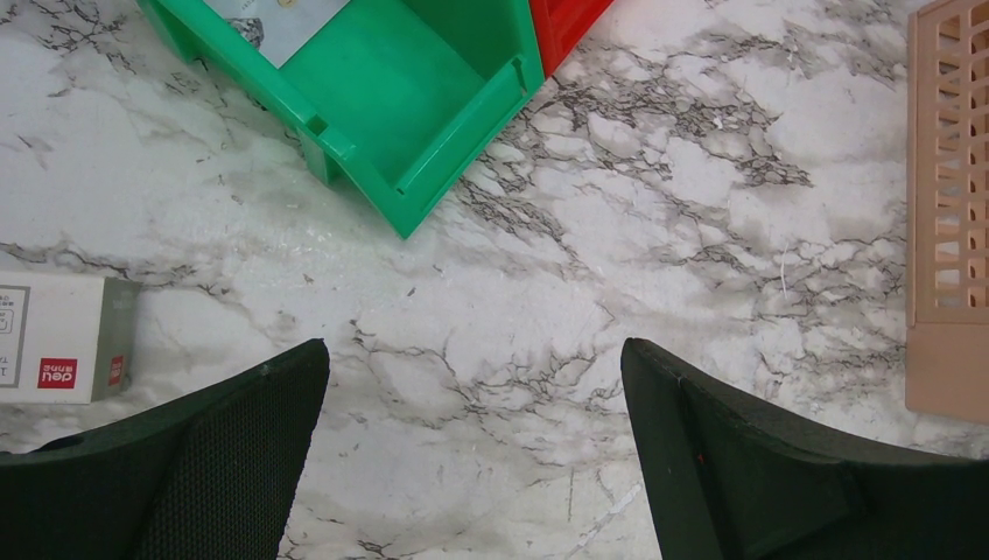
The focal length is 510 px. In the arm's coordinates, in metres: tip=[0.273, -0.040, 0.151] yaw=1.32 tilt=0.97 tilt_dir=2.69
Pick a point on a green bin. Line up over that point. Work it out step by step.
Green bin: pixel (406, 82)
Spot straight below the gripper: (411, 336)
Error right in the picture ≈ -0.005 m
Error up in the picture ≈ 0.143 m
Picture right, in the arm's axes = (cos(yaw), sin(yaw)) = (cos(1.32), sin(1.32)) = (0.248, 0.969)
Picture up, in the arm's axes = (-sin(yaw), cos(yaw)) = (-0.969, 0.248)
Move = error right × picture right + error up × picture up = -0.005 × (0.248, 0.969) + 0.143 × (-0.969, 0.248) = (-0.140, 0.031) m
New position = tip + move = (0.273, -0.040) + (-0.140, 0.031) = (0.133, -0.009) m
Length of the move = √((-0.140)² + 0.031²) = 0.143 m
Lined up already (within 0.02 m)? 0.143 ≥ 0.02, so no
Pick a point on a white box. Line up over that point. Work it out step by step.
White box: pixel (67, 312)
Spot straight below the gripper: (411, 336)
Error right in the picture ≈ -0.148 m
Error up in the picture ≈ 0.013 m
Picture right, in the arm's axes = (cos(yaw), sin(yaw)) = (cos(1.32), sin(1.32)) = (0.248, 0.969)
Picture up, in the arm's axes = (-sin(yaw), cos(yaw)) = (-0.969, 0.248)
Move = error right × picture right + error up × picture up = -0.148 × (0.248, 0.969) + 0.013 × (-0.969, 0.248) = (-0.049, -0.140) m
New position = tip + move = (0.273, -0.040) + (-0.049, -0.140) = (0.224, -0.180) m
Length of the move = √((-0.049)² + (-0.140)²) = 0.148 m
Lined up already (within 0.02 m)? 0.148 ≥ 0.02, so no
